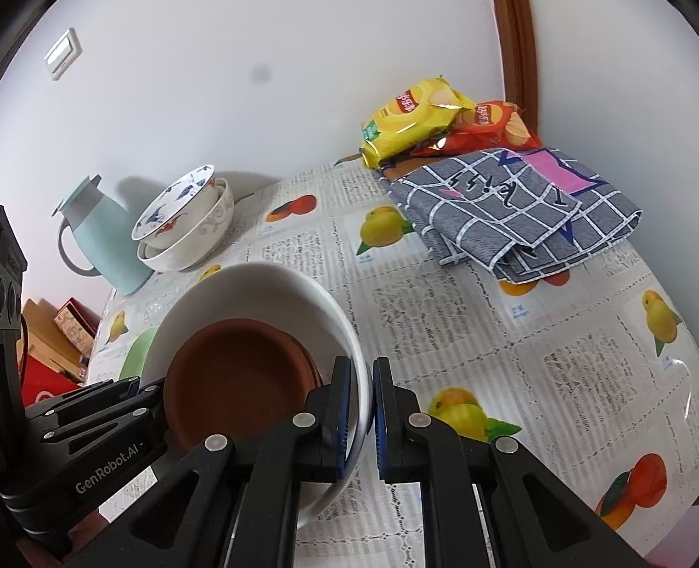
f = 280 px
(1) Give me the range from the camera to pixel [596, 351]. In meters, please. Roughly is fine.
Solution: approx. 0.17 m
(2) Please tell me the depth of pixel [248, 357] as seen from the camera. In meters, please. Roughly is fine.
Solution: approx. 0.12 m
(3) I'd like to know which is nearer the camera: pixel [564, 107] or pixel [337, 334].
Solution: pixel [337, 334]
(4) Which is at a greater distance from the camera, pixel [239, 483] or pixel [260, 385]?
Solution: pixel [260, 385]
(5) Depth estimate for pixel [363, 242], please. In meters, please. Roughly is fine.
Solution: approx. 0.33 m
